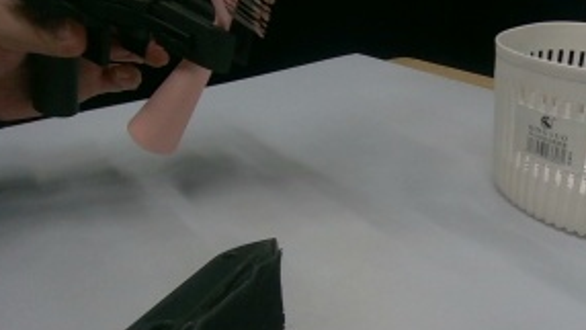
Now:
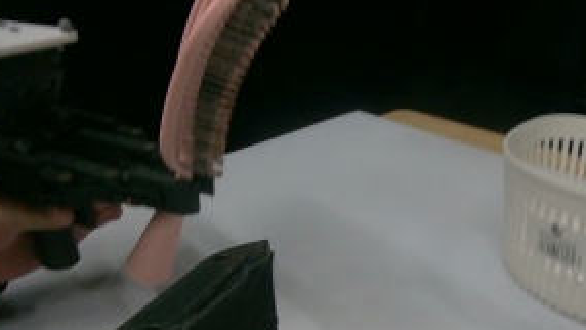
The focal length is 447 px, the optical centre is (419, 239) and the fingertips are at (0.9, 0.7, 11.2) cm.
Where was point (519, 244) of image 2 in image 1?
[507, 152]
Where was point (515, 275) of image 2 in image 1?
[503, 191]
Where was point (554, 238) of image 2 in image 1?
[543, 133]
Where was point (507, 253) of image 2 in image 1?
[496, 171]
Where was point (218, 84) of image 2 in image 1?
out of view
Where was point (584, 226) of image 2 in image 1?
[577, 112]
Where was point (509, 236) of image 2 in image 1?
[498, 150]
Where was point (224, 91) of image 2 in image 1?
out of view
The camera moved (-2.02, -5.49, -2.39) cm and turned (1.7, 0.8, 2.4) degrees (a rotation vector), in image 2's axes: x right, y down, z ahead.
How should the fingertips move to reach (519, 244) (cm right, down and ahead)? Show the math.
Match in image 1: (507, 152)
Lens distortion: small
Without the rotation = (507, 152) rotated by (-1.7, -0.8, -2.4) degrees = (497, 162)
Parallax in y = 162 - 244 = -82 px
Pixels from centre = 162 - 239 = -77 px
Depth = (focal length * move down - pixels from centre * move ahead) / parallax = (447 * (-5.49) - (-77) * (-2.39)) / (-82) = (-2454.03 - 184.03) / (-82) = -2638.06 / (-82) = 32.2 cm
Right of the camera = (x - centre x) * depth / focal length = (519 - 419) * 32.2 / 447 = 7.2 cm
Down from the camera = (y - centre y) * depth / focal length = (244 - 239) * 32.2 / 447 = 0.4 cm
Offset = (right, down, depth) - fingertips = (7.2, 0.4, 32.2) - (0.9, 0.7, 11.2) = (6.3, -0.3, 21.0) cm
If I closed now, would that point be between the fingertips? no
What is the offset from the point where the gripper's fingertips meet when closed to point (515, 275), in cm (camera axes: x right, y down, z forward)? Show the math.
Match in image 1: (503, 191)
Lens distortion: small
Without the rotation = (503, 191) rotated by (-1.7, -0.8, -2.4) degrees = (495, 201)
Parallax in y = 201 - 275 = -74 px
Pixels from centre = 201 - 239 = -38 px
Depth = (focal length * move down - pixels from centre * move ahead) / parallax = (447 * (-5.49) - (-38) * (-2.39)) / (-74) = (-2454.03 - 90.82) / (-74) = -2544.85 / (-74) = 34.4 cm
Right of the camera = (x - centre x) * depth / focal length = (515 - 419) * 34.4 / 447 = 7.4 cm
Down from the camera = (y - centre y) * depth / focal length = (275 - 239) * 34.4 / 447 = 2.8 cm
Offset = (right, down, depth) - fingertips = (7.4, 2.8, 34.4) - (0.9, 0.7, 11.2) = (6.5, 2.1, 23.2) cm
If I closed now, would that point be between the fingertips? no
